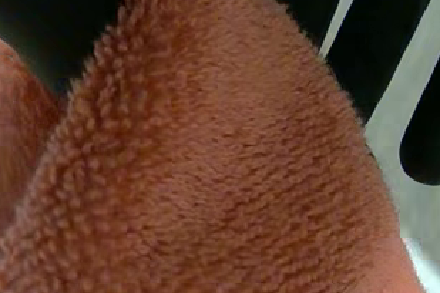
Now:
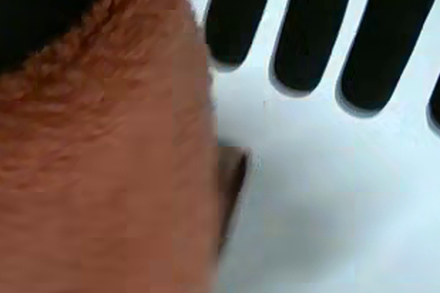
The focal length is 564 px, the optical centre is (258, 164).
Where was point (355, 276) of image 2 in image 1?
out of view
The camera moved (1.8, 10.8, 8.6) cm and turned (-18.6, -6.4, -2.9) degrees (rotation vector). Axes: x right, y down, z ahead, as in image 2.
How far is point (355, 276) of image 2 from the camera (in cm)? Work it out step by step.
Match in image 1: out of view, so can't triangulate
Depth by eye ≈ 22.6 cm
